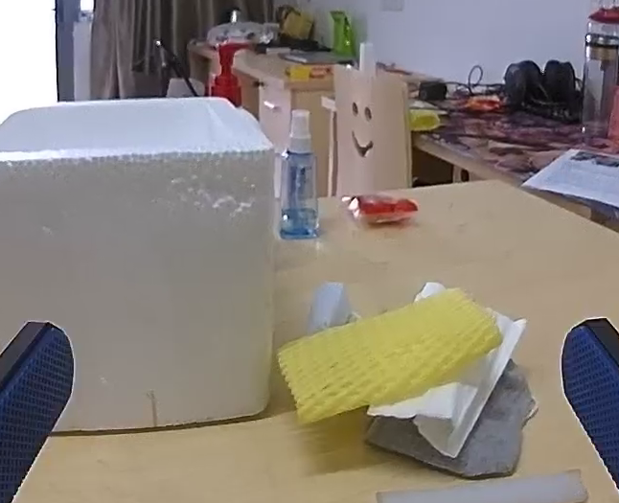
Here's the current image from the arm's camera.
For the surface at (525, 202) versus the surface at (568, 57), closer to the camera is the surface at (525, 202).
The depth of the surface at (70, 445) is 31 cm.
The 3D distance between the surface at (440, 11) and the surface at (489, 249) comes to 159 cm.
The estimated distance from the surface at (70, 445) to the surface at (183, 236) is 14 cm.
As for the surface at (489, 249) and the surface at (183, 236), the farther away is the surface at (489, 249).
